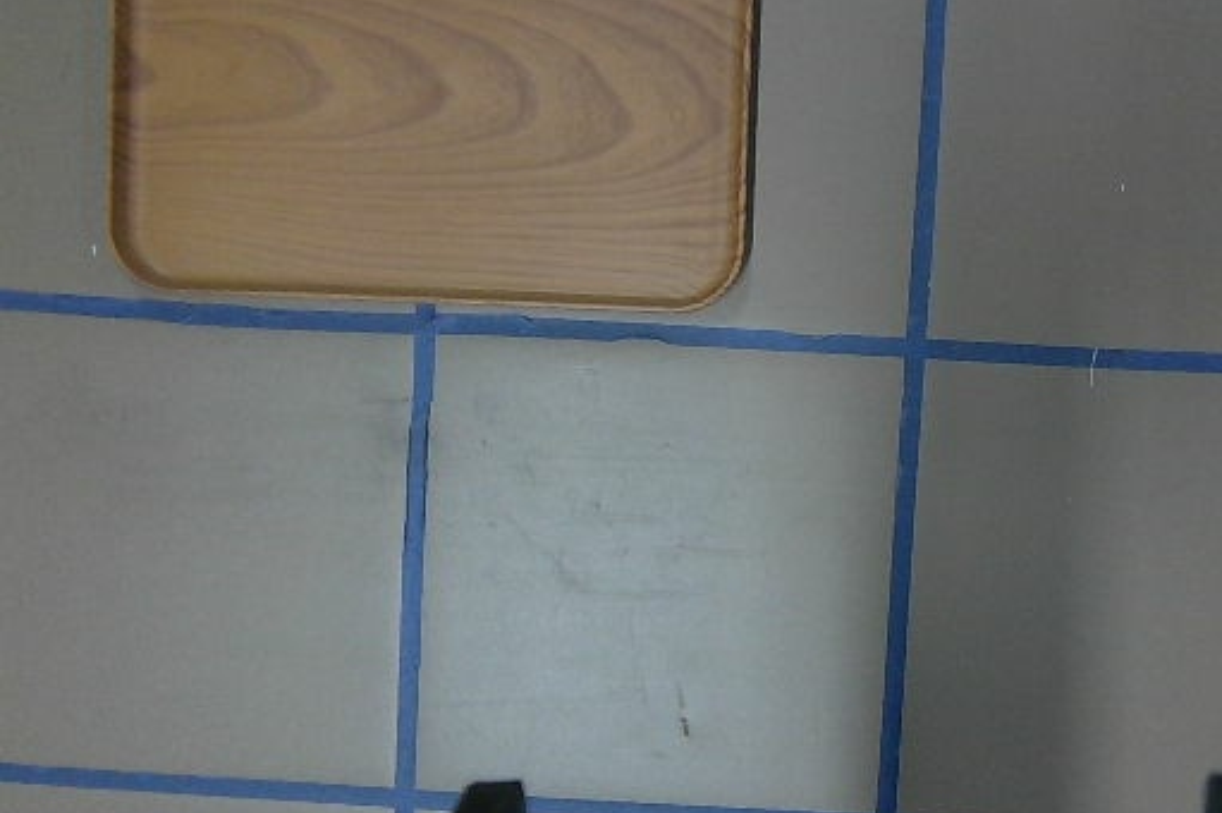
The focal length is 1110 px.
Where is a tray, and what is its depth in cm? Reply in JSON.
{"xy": [431, 68], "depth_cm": 53.5}
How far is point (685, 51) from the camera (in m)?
0.53
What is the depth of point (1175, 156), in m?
0.54
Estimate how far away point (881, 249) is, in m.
0.54
